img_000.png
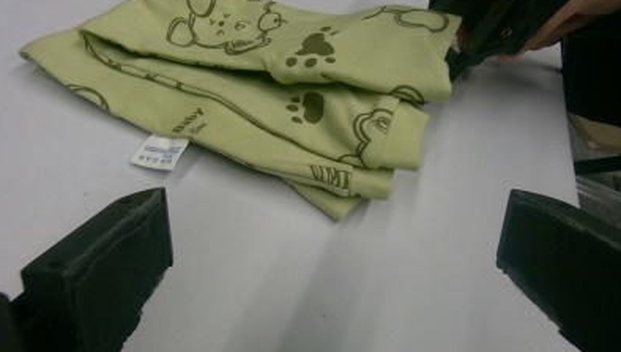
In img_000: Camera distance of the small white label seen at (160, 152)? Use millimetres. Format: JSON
{"answer_mm": 178}
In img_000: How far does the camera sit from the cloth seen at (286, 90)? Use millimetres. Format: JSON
{"answer_mm": 216}
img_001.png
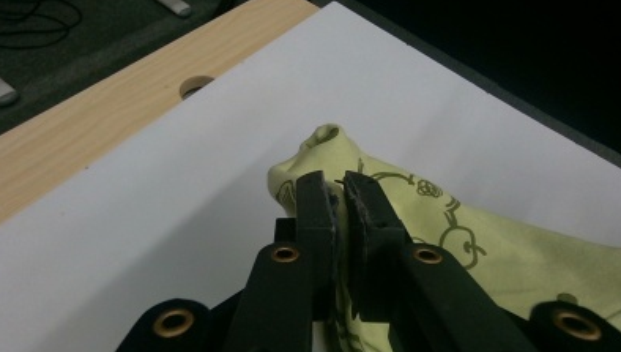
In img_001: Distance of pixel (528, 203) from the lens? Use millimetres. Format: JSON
{"answer_mm": 366}
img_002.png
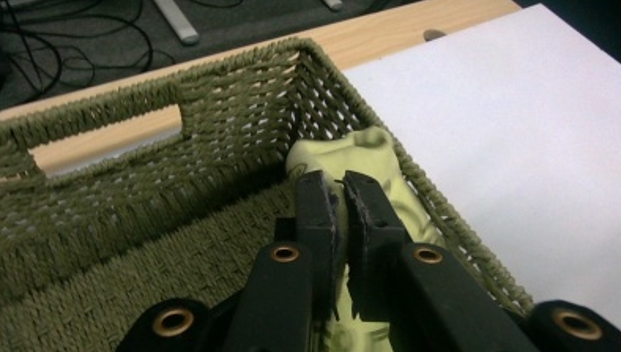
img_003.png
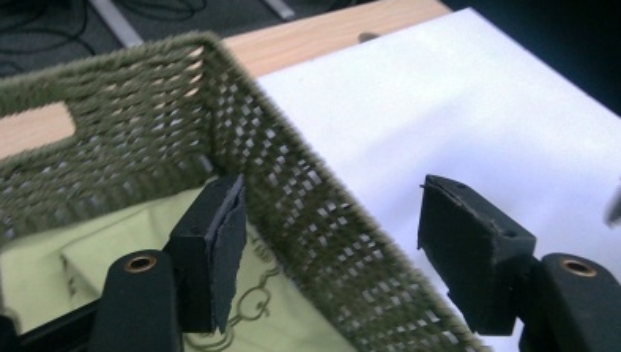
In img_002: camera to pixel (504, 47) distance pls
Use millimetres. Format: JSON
{"answer_mm": 503}
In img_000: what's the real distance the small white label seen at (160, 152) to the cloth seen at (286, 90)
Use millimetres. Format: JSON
{"answer_mm": 85}
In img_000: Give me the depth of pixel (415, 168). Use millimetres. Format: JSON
{"answer_mm": 179}
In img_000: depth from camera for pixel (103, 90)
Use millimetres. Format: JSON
{"answer_mm": 192}
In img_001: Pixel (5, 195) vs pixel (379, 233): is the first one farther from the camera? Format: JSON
{"answer": true}
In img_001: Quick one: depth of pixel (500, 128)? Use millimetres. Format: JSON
{"answer_mm": 418}
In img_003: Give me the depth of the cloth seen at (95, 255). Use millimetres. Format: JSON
{"answer_mm": 213}
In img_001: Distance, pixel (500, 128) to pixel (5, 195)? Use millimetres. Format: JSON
{"answer_mm": 516}
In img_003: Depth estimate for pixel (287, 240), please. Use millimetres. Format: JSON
{"answer_mm": 240}
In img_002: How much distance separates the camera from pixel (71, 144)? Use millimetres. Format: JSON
{"answer_mm": 289}
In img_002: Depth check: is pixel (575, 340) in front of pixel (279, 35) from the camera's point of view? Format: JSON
{"answer": true}
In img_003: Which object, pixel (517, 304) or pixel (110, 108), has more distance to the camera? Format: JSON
{"answer": "pixel (110, 108)"}
